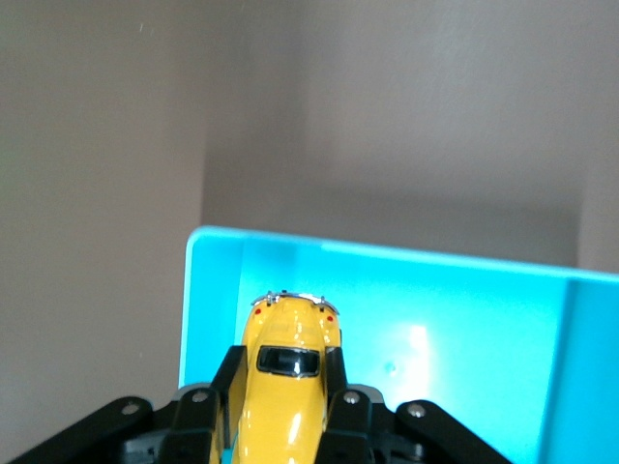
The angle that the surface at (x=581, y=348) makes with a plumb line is 6 degrees.
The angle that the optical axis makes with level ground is 82 degrees.
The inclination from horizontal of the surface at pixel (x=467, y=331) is 1 degree.
